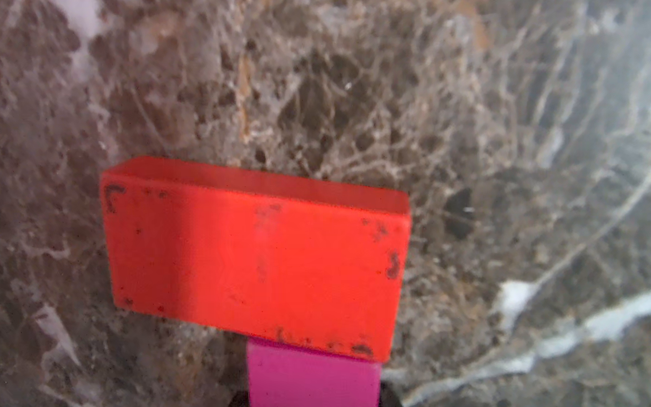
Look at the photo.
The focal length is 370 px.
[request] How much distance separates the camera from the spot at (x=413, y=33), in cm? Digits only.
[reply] 6.9
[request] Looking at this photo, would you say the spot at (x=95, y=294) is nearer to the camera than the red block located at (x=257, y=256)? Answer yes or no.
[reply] no
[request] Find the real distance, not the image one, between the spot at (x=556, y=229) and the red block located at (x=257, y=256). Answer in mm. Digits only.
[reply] 60
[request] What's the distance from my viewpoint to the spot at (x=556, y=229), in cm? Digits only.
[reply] 7.6
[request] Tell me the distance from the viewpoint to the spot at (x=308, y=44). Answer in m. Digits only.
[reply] 0.072
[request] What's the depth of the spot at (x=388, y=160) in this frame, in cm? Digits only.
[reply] 7.7
